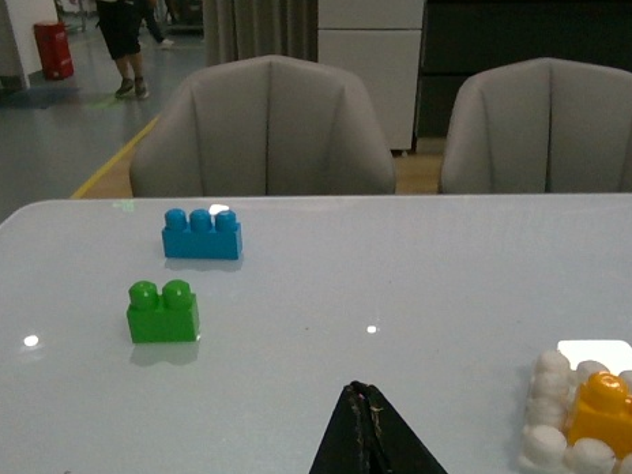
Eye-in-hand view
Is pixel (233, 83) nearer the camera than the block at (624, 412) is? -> no
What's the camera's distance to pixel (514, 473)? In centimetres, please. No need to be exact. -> 40
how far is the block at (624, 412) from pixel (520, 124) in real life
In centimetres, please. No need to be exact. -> 76
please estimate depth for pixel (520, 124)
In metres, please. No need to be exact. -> 1.05
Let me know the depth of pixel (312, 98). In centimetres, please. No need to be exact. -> 102
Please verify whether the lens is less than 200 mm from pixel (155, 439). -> no
